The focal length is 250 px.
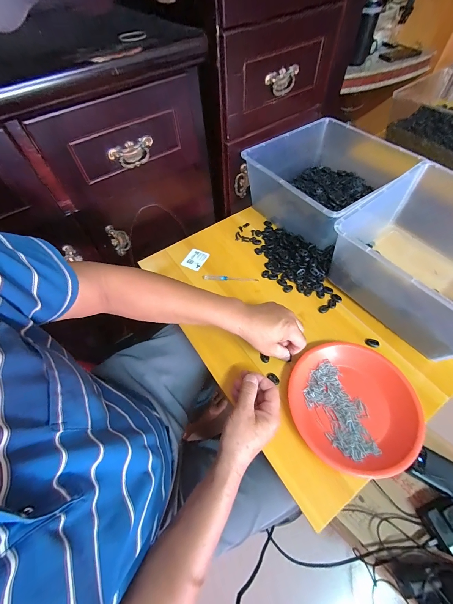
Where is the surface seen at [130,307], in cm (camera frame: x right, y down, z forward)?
(-14.9, 0.8, 39.2)

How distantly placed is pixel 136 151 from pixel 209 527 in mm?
611

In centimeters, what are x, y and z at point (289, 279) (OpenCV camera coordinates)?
(14.0, -5.1, 55.6)

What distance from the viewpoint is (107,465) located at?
0.27m

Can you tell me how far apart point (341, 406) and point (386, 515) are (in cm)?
35.2

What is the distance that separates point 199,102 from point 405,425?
672 mm

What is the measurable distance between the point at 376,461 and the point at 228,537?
0.26 meters

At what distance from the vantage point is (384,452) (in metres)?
0.37

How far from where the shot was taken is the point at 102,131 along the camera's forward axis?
43.4 centimetres

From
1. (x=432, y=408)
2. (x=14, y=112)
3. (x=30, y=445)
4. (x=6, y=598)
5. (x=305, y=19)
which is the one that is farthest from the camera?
(x=305, y=19)

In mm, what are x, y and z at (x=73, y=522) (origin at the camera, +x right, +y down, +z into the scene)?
(-127, 182, 207)

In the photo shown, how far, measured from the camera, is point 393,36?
1.14 m

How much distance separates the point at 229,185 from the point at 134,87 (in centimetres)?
28.8

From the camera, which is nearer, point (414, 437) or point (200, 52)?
point (414, 437)

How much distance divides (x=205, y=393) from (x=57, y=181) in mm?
606

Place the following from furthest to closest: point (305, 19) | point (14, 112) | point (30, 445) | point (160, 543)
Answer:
point (305, 19) > point (14, 112) > point (160, 543) > point (30, 445)

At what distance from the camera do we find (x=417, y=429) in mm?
367

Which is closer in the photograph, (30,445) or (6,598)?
(6,598)

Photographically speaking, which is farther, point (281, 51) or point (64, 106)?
point (281, 51)

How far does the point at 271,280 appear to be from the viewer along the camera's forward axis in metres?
0.56

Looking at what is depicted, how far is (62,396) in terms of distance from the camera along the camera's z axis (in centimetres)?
23.8

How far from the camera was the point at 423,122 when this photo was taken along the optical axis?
78.1 centimetres

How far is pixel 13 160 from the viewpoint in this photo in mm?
399
